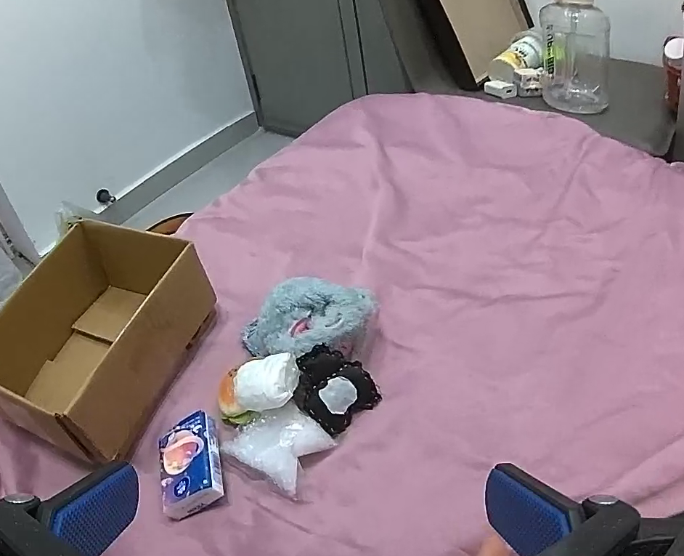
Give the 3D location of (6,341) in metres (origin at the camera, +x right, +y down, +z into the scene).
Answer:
(-0.311, 0.052, 0.431)

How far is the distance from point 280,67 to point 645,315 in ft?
4.941

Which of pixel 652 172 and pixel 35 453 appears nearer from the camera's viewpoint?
pixel 35 453

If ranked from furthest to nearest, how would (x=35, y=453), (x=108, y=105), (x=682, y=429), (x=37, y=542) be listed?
(x=108, y=105), (x=35, y=453), (x=682, y=429), (x=37, y=542)

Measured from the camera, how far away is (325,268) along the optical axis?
54.1 centimetres

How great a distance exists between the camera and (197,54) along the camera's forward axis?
1.583m

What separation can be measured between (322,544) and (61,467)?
24.3 cm

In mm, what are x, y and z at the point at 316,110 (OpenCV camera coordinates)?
(-78, -541, 1694)

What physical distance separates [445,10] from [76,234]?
0.699m

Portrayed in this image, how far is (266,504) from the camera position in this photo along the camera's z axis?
1.192 ft

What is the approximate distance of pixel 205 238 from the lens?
2.014 ft

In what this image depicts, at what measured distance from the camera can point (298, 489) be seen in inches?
14.48

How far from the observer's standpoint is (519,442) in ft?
1.165

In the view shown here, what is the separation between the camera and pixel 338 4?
1.372 metres

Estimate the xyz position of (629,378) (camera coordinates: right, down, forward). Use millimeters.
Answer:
(225, 73, 375)

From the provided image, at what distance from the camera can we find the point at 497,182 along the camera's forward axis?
1.970 ft

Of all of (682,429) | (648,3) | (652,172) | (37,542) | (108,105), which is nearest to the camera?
(37,542)

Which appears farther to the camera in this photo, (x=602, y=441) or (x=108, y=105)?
(x=108, y=105)

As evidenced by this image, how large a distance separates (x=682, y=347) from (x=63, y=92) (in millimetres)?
1479

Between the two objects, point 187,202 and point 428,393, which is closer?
point 428,393

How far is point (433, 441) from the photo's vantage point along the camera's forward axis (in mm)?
373

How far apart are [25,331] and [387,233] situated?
1.232 feet

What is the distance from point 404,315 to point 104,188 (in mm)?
1305
